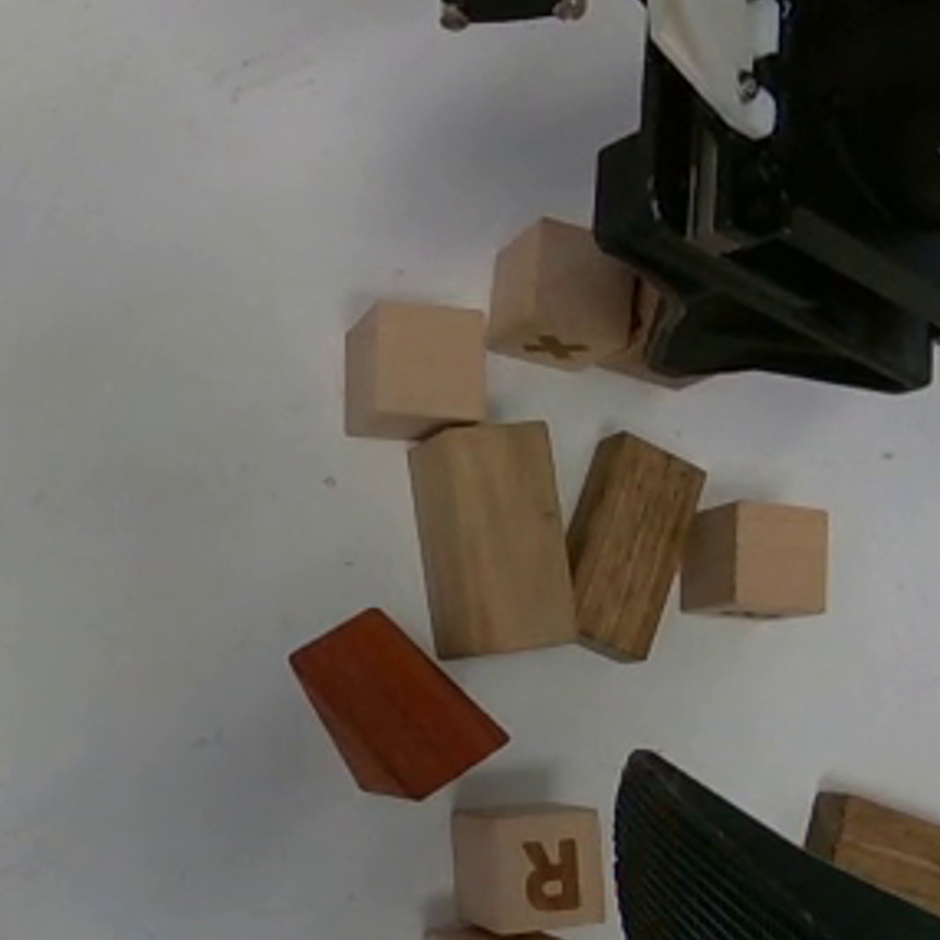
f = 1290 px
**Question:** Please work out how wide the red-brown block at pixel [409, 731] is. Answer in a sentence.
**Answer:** A grasp on the red-brown block at pixel [409, 731] requires a jaw opening of about 3 cm.

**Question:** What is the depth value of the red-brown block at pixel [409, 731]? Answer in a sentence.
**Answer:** The range from the camera to the red-brown block at pixel [409, 731] is 32 cm.

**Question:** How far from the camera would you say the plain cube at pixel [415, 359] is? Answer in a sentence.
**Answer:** The distance between the lens and the plain cube at pixel [415, 359] is 33 cm.

